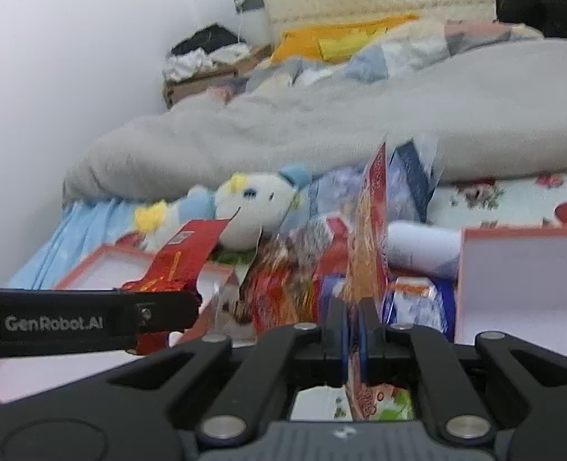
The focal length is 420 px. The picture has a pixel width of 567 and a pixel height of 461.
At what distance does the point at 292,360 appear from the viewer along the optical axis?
9.0 centimetres

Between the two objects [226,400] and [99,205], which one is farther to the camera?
[99,205]

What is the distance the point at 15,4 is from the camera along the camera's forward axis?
106.9 cm

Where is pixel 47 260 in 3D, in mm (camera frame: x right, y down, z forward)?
(-507, 69, 787)

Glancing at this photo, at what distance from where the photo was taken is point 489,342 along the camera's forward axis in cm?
8.2

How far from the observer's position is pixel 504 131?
615mm

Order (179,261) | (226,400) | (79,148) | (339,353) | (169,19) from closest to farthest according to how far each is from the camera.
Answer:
(226,400)
(339,353)
(179,261)
(79,148)
(169,19)

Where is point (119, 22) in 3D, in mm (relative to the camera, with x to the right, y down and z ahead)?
(-770, -905, 1602)

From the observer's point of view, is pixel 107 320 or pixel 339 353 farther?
pixel 107 320

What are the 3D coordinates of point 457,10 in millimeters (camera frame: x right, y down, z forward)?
(775, -1015, 1606)

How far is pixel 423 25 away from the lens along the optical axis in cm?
99.6

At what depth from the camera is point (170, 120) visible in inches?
36.80

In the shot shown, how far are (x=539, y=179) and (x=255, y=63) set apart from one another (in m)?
1.604

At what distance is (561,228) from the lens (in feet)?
1.143

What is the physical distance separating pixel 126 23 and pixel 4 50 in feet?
2.332

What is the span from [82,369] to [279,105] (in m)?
0.682

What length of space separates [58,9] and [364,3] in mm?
1368

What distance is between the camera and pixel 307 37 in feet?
5.694

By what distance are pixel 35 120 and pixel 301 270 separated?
123.9 centimetres

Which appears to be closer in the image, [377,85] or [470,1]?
[377,85]

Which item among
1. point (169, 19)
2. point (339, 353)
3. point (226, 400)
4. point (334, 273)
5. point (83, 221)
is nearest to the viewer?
point (226, 400)

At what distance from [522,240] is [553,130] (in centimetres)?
35.1

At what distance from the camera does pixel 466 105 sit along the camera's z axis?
0.712 meters
